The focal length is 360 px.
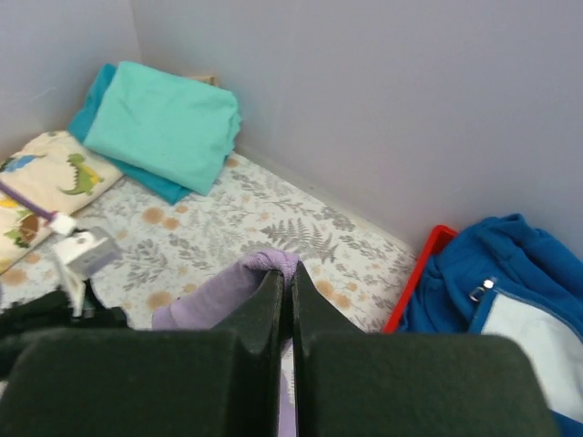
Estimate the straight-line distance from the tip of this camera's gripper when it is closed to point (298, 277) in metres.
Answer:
0.026

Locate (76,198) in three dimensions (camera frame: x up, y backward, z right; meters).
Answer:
(0.043, -0.644, -0.392)

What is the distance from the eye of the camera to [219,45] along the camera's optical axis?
2.260 feet

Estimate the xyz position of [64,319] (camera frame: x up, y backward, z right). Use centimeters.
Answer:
(-8.6, -31.5, -20.2)

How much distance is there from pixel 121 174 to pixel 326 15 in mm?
486

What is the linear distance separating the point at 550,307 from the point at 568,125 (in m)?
0.267

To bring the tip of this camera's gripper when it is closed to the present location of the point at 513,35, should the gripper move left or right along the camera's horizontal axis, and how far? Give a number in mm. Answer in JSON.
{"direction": "right", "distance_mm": 278}

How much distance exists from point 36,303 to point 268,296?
310 millimetres

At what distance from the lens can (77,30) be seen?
67.1 centimetres

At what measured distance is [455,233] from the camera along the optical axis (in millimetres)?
678

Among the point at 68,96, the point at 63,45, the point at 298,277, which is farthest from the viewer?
the point at 68,96

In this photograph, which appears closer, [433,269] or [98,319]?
[98,319]

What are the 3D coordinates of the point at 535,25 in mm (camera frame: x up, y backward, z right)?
(237, -425, 292)

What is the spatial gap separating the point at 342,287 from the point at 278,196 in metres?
0.237

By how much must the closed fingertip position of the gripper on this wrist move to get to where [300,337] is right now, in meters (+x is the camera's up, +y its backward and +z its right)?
(-0.005, 0.074, 0.003)

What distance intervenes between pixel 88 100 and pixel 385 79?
57.6 centimetres

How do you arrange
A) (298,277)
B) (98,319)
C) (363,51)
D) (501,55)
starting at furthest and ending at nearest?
(363,51) → (501,55) → (98,319) → (298,277)

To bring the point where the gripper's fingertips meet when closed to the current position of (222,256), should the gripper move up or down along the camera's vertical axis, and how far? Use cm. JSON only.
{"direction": "down", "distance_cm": 4.4}

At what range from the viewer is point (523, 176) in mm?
546

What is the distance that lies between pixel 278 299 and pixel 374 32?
53.5 cm

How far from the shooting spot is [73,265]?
0.303 meters

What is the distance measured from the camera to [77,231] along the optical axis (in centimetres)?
33.2

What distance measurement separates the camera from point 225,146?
2.393 feet

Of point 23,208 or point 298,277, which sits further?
point 23,208

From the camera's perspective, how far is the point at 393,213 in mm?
731

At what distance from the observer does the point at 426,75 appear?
525mm

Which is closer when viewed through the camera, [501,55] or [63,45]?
[501,55]
